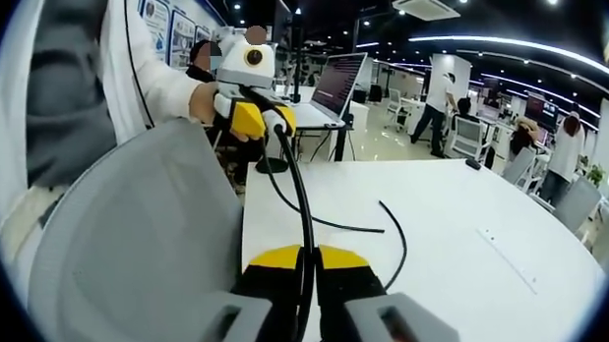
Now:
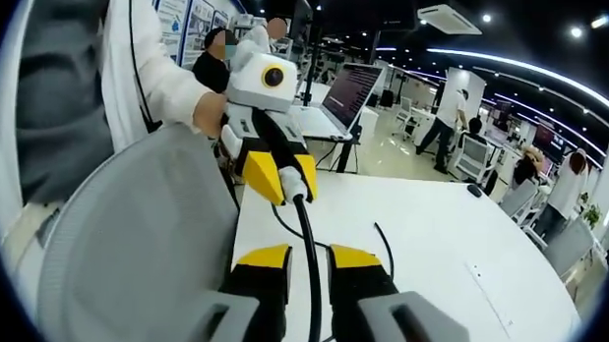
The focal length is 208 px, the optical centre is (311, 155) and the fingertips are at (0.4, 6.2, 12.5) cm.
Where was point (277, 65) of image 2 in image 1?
[257, 48]
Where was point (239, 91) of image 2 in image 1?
[226, 71]
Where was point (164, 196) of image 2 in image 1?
[168, 188]
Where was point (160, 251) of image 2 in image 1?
[166, 244]
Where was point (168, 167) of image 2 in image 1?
[169, 161]
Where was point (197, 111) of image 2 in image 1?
[192, 100]
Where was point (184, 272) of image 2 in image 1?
[192, 267]
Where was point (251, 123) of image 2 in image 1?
[238, 92]
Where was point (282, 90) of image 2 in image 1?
[263, 68]
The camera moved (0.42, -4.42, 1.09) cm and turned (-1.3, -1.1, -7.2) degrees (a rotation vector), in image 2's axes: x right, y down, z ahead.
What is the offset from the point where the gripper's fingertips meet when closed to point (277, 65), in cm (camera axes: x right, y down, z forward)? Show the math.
In image 1: (257, 48)
Lens distortion: too large to triangulate
Depth ≈ 21.3 cm
Right of the camera ≈ -3.7 cm
Down from the camera ≈ -10.0 cm
From the fingertips = (right, down, depth) − fingertips = (-3.7, -10.0, 21.3) − (0.4, 6.2, 12.5) = (-4.1, -16.2, 8.8) cm
Between the fingers? no
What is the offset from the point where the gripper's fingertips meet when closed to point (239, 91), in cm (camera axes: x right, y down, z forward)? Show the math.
In image 1: (226, 71)
Lens distortion: too large to triangulate
Depth ≈ 21.1 cm
Right of the camera ≈ -7.9 cm
Down from the camera ≈ -7.0 cm
From the fingertips = (right, down, depth) − fingertips = (-7.9, -7.0, 21.1) − (0.4, 6.2, 12.5) = (-8.3, -13.2, 8.6) cm
Between the fingers? no
